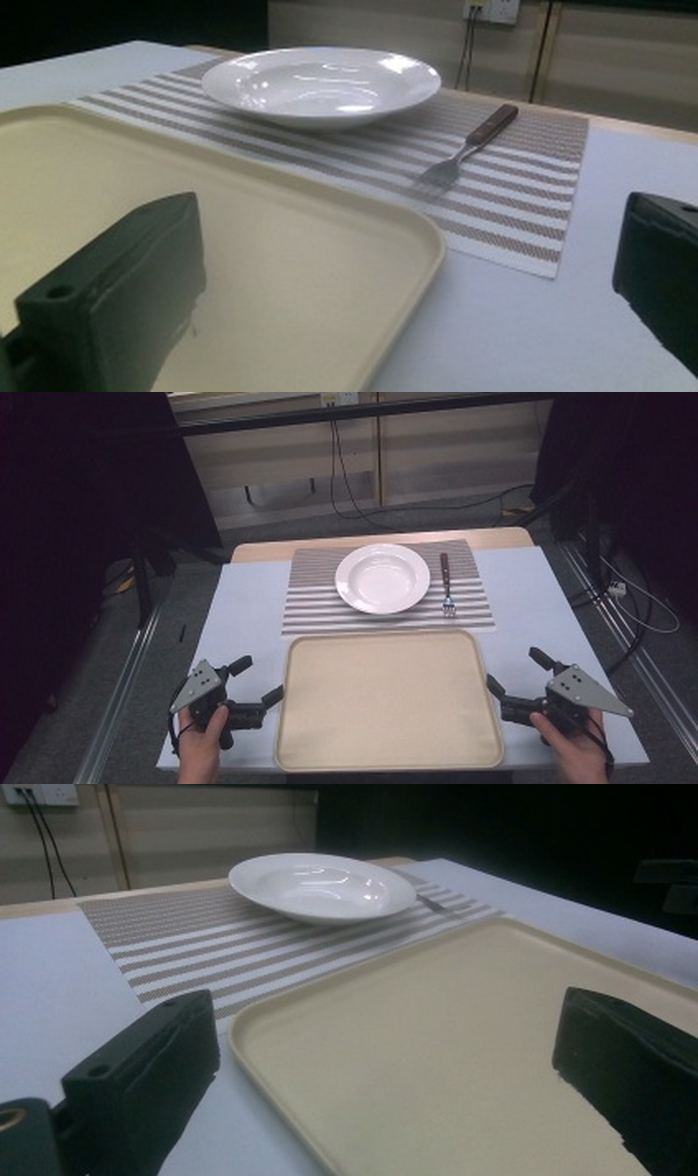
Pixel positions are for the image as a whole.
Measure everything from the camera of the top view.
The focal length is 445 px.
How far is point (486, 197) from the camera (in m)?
0.288
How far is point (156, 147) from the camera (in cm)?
32.8
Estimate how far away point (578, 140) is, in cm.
37.7
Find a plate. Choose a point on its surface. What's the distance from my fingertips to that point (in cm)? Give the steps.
Where the fingertips would meet: pixel (404, 205), depth ≈ 11.2 cm
Plate: pixel (319, 88), depth ≈ 45.6 cm
Ahead = object depth - fingertip depth = 45.6 - 11.2 = 34.4 cm
Right of the fingertips ≈ -5.9 cm
Down from the fingertips ≈ -9.9 cm
Total distance = √(ahead² + right² + down²) = √(34.4² + (-5.9)² + (-9.9)²) = 36.3 cm
